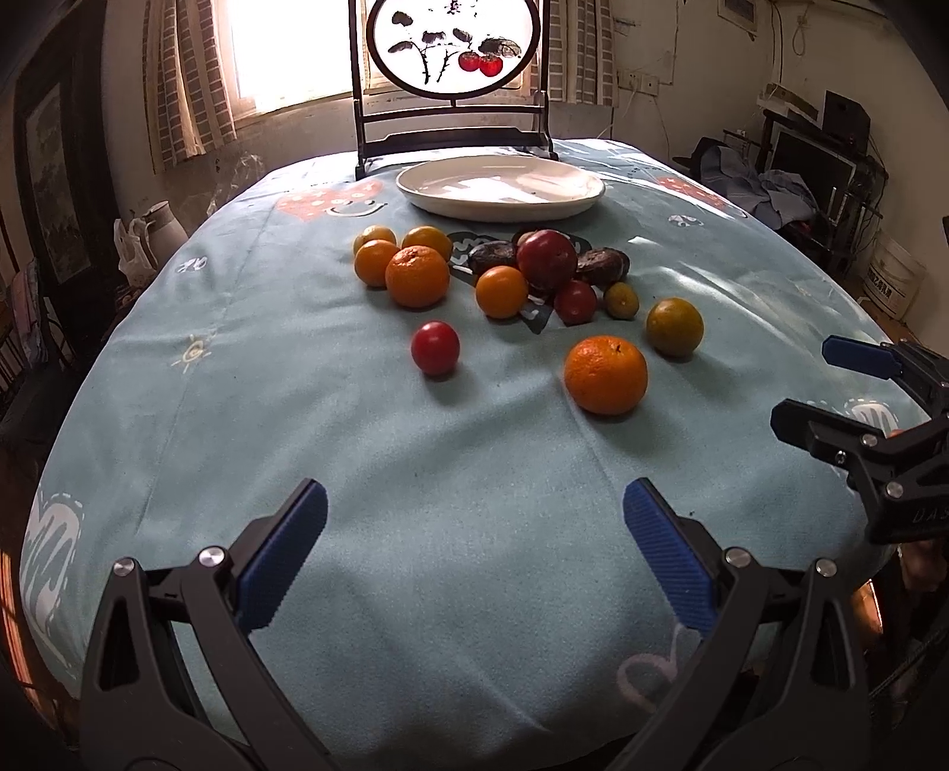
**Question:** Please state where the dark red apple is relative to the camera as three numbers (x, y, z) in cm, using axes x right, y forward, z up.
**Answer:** 4.5, 21.7, 7.3

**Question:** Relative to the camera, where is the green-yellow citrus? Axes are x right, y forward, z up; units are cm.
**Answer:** 12.3, 19.8, 3.0

